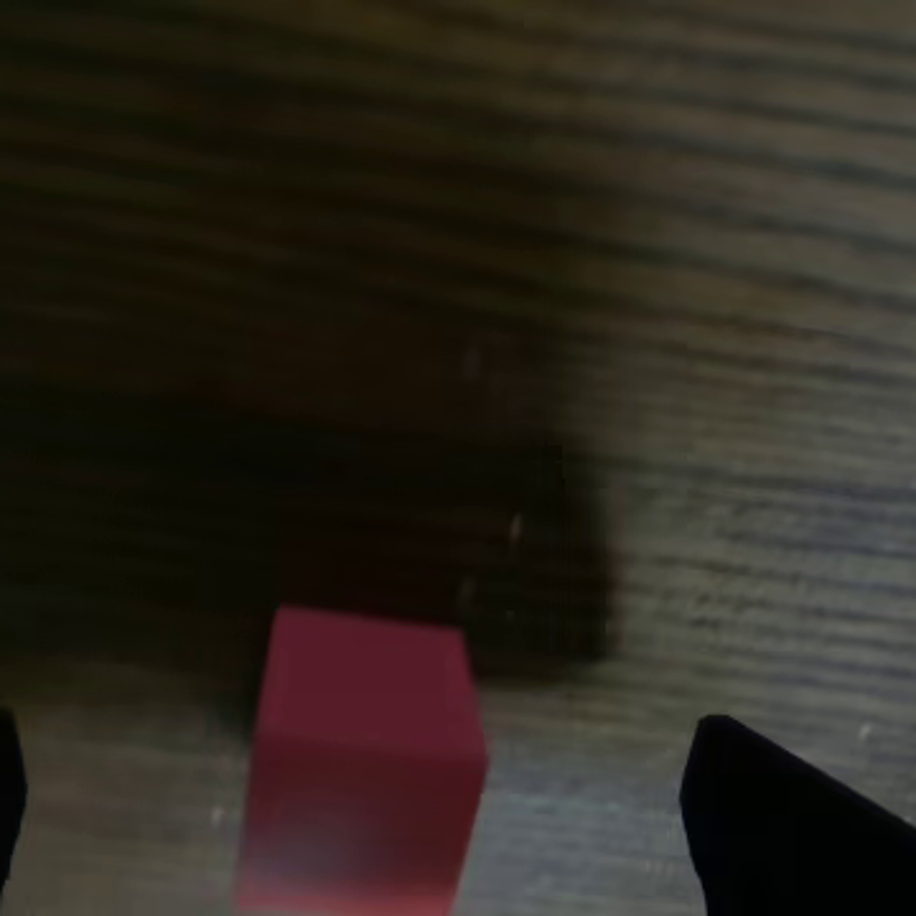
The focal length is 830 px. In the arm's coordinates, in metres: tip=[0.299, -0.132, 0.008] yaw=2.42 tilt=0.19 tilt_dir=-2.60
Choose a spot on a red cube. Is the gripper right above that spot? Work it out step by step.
Red cube: pixel (362, 762)
Spot straight below the gripper: (345, 765)
Offset right in the image ≈ 0.002 m
Offset up in the image ≈ 0.004 m
Image right, in the arm's axes = (cos(yaw), sin(yaw)) = (cos(2.42), sin(2.42)) = (-0.751, 0.661)
Image up, in the arm's axes = (-sin(yaw), cos(yaw)) = (-0.661, -0.751)
Move = offset right × image right + offset up × image up = 0.002 × (-0.751, 0.661) + 0.004 × (-0.661, -0.751) = (-0.004, -0.002) m
Target = tip + move = (0.299, -0.132) + (-0.004, -0.002) = (0.295, -0.134) m
Distance to move = √((-0.004)² + (-0.002)²) = 0.004 m
Lined up (within 0.02 m)? 0.004 < 0.02, so yes
